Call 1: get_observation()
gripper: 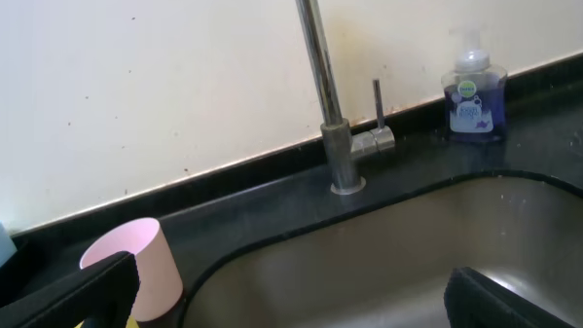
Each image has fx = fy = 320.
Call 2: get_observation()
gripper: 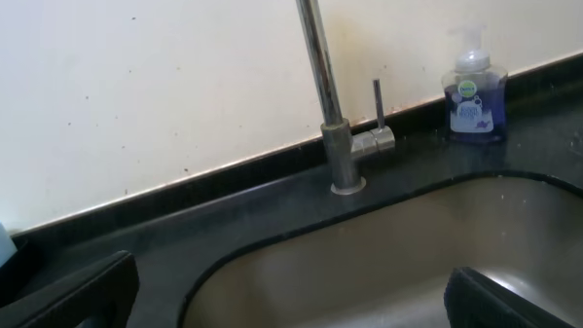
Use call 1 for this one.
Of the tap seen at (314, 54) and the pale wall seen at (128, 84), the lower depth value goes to the tap.
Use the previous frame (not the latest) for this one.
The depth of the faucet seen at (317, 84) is 37 cm.
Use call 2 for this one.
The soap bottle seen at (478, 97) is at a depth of 41 cm.
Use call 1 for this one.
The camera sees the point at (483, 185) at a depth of 37 cm.
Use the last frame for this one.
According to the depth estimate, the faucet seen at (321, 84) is 37 cm from the camera.
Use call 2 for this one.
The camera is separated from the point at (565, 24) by 48 cm.
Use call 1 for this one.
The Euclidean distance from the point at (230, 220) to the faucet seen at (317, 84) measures 21 cm.
